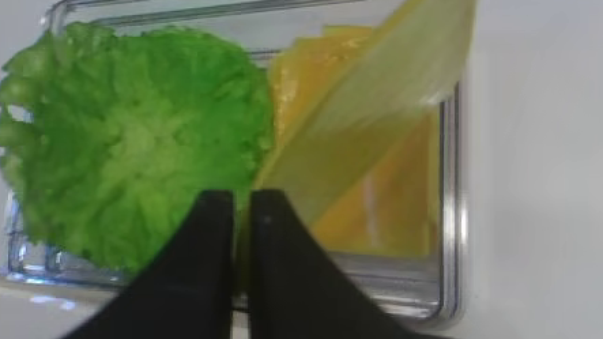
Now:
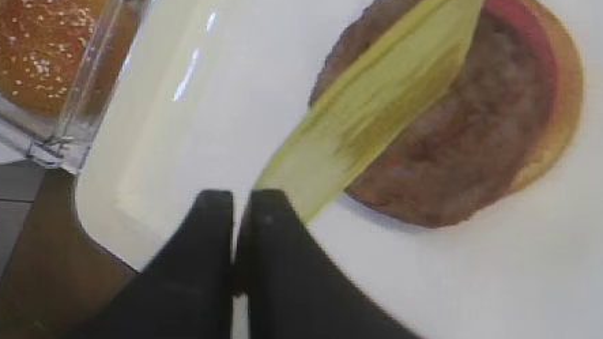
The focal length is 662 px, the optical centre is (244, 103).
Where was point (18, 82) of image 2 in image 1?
out of view
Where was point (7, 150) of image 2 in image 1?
out of view
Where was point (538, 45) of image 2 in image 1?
out of view
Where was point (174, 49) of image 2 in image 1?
out of view
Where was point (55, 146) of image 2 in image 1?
out of view
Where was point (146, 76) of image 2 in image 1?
out of view
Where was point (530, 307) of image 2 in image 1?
out of view
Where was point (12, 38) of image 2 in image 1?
out of view
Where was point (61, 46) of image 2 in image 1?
out of view
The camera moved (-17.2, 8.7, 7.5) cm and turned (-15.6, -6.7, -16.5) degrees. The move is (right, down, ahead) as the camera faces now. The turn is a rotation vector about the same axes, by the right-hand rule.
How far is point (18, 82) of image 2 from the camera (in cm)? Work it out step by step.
Same point in image 1: out of view, so can't triangulate
Depth by eye ≈ 36.5 cm
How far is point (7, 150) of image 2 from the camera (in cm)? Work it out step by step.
Same point in image 1: out of view, so can't triangulate
Depth by eye ≈ 41.8 cm
